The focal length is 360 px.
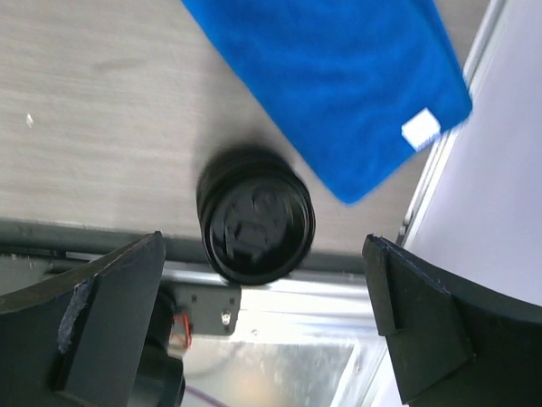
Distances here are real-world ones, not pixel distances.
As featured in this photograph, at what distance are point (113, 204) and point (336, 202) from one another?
212mm

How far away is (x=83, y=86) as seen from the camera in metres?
0.28

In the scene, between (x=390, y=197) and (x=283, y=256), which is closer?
(x=283, y=256)

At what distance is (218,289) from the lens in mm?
380

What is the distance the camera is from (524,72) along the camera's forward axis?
286mm

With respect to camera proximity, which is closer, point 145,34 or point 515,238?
point 145,34

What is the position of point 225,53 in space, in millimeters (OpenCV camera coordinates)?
(-35, -115, 268)

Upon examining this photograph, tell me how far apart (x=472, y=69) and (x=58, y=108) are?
13.82 inches

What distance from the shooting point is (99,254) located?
0.35 m

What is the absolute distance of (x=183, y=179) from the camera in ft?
1.06

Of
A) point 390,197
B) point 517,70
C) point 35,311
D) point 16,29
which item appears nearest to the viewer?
point 35,311

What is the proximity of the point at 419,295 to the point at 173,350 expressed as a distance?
0.37 metres

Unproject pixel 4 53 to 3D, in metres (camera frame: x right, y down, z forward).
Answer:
(-0.200, -0.112, 0.261)

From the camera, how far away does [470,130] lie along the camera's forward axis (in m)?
0.33

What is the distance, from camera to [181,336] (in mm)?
399

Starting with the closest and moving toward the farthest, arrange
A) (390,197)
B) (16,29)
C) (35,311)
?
(35,311) → (16,29) → (390,197)

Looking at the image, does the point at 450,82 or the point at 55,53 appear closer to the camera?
the point at 55,53

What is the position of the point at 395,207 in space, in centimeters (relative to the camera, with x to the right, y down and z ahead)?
(12.8, 0.4, 36.3)

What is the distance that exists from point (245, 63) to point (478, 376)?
0.830 feet

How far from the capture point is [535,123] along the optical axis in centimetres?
28.1

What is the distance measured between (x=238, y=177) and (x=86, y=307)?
17.8 cm

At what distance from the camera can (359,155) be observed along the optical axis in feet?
1.02

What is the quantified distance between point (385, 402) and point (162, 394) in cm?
32.9
